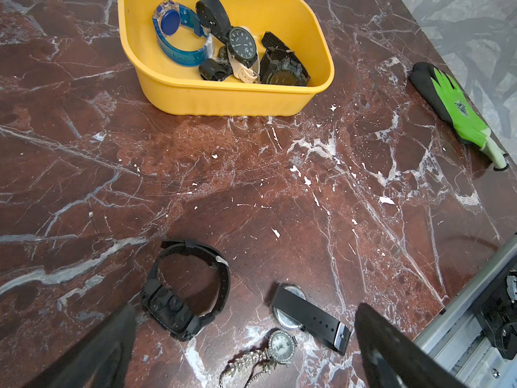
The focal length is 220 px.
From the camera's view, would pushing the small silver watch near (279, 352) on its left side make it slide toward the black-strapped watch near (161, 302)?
No
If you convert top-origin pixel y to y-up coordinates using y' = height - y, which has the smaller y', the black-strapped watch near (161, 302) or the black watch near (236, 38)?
The black-strapped watch
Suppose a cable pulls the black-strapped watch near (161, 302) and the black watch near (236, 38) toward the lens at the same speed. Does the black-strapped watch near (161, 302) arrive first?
Yes
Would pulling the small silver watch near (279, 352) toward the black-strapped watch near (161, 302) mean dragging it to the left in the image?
Yes
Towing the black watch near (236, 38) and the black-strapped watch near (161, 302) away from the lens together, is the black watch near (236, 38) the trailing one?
No
